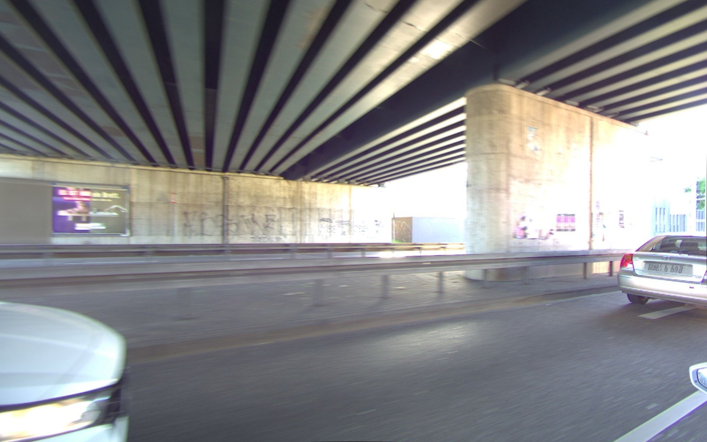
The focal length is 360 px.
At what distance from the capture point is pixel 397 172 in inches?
1062

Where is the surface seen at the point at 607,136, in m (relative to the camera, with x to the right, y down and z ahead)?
(8.04, -2.67, 11.62)

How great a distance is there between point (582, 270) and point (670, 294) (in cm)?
426

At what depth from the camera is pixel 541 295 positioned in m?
7.48

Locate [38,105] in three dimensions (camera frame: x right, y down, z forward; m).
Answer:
(-11.86, -4.22, 13.52)

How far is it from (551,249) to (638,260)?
211 centimetres

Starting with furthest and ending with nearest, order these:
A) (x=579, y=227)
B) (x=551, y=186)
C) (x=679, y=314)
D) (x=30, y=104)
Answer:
(x=30, y=104), (x=579, y=227), (x=551, y=186), (x=679, y=314)

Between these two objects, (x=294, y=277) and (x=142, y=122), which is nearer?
(x=294, y=277)

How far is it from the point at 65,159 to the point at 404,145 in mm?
18785

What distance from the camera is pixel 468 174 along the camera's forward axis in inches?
365

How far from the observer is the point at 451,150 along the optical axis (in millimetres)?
19264

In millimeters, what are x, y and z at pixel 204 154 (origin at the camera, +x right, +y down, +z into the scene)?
(-10196, -4441, 24403)

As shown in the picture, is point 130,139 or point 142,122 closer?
point 142,122

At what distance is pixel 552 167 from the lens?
33.0 ft

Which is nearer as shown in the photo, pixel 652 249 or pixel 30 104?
pixel 652 249

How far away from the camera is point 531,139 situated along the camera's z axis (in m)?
9.58

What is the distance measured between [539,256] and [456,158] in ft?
47.9

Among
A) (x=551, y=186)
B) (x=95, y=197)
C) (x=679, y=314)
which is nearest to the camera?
(x=679, y=314)

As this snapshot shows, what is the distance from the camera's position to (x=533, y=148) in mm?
9619

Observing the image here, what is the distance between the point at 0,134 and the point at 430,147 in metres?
20.2

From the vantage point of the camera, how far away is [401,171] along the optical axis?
26.7 meters

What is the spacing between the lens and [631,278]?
21.3 feet

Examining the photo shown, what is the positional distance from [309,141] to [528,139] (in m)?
10.3
